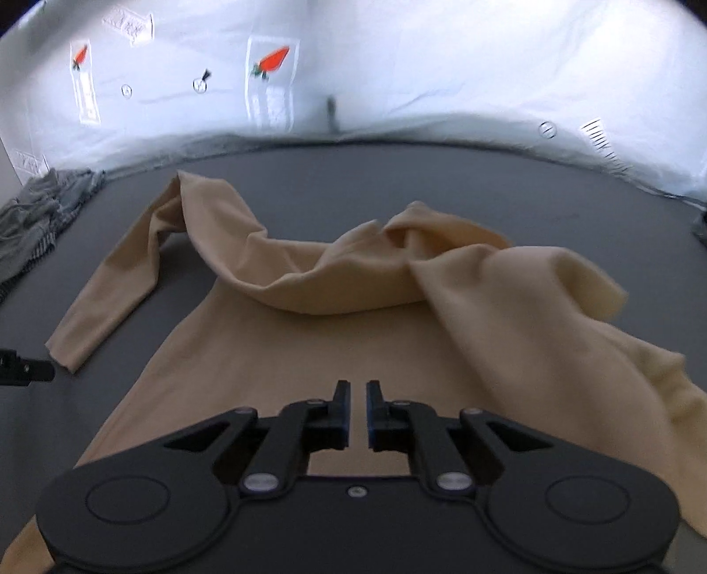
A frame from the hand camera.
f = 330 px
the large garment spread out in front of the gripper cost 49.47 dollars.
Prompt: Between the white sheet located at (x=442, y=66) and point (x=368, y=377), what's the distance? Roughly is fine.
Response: 419 mm.

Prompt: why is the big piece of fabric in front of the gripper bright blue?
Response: it's tan, not blue

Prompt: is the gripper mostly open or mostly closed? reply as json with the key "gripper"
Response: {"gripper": "mostly closed"}

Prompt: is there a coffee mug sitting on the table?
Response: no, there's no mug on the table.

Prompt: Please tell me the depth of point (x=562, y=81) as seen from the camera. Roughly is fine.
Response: 324 mm.

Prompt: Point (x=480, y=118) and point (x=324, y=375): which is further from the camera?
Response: Point (x=480, y=118).

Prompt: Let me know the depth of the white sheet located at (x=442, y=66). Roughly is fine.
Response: 355 mm.

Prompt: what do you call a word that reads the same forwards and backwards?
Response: a palindrome

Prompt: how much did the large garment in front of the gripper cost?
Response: it cost 49.47 dollars.

